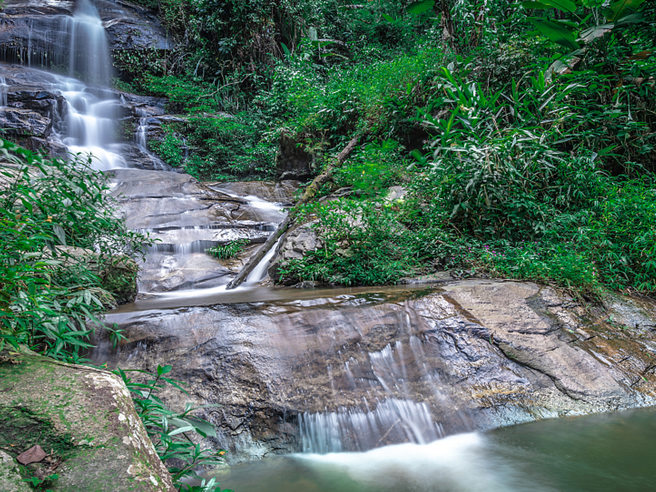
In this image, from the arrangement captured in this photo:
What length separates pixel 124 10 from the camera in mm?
17790

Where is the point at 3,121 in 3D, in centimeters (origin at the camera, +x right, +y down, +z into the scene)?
(-770, -300, 1185)

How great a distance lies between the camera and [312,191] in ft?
27.0

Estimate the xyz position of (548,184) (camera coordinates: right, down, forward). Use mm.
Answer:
(2995, -822, 5555)

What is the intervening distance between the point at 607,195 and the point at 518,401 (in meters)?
3.28

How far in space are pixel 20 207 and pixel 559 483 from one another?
4.15 meters

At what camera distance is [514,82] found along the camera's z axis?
255 inches

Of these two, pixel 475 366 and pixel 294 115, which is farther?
pixel 294 115

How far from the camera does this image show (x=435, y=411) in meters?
3.40

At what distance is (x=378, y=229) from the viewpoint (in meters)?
5.73

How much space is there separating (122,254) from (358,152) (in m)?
4.66

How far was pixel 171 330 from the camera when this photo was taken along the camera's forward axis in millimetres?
3799

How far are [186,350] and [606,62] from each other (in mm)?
6652

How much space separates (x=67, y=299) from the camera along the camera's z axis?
322 centimetres

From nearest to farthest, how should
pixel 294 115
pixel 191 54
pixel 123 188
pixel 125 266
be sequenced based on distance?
pixel 125 266 < pixel 123 188 < pixel 294 115 < pixel 191 54

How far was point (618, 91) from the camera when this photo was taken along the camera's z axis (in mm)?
5629

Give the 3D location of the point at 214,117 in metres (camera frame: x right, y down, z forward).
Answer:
(-3.17, -3.73, 13.35)

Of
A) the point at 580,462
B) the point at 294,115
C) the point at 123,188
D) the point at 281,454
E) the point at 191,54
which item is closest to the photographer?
the point at 580,462

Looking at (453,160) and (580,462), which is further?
(453,160)

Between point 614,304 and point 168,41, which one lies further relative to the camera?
point 168,41

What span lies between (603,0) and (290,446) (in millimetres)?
6571

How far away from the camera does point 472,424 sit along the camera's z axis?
131 inches

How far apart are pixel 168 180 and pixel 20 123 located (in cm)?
456
